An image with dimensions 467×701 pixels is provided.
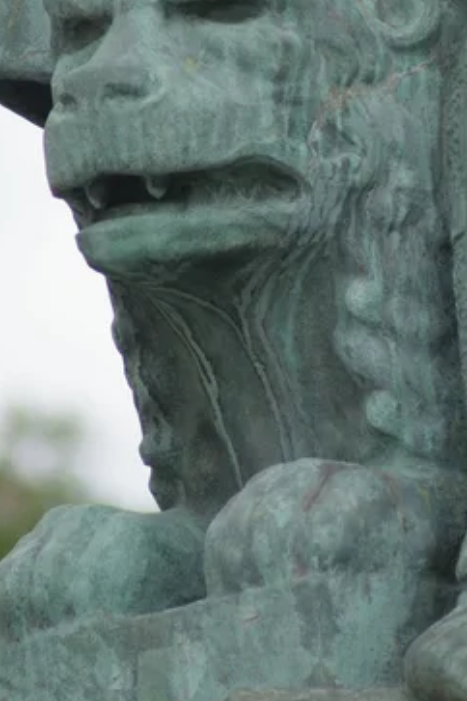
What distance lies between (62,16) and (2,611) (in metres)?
0.79

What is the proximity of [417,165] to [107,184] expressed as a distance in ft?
1.32

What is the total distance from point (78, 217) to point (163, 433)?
493 millimetres

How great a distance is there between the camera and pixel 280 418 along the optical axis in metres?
8.64

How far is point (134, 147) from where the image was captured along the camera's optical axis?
8288mm

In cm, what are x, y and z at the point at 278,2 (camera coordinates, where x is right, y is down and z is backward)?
(6, -44, -842)

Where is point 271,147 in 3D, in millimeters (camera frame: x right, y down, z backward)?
(47, -255, -8311)

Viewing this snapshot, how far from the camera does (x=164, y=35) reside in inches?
331

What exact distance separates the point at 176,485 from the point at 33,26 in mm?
683

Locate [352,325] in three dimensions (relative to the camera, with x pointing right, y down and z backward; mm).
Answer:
(151, -32, -8406)

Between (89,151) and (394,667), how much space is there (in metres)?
0.83

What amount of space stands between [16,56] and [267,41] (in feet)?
3.11

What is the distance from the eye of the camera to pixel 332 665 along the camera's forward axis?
7.90 m

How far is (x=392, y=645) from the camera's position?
314 inches

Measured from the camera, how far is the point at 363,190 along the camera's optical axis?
8.40m

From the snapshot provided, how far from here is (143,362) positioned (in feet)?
29.5

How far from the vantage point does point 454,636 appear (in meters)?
7.35

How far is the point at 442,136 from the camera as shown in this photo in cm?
847
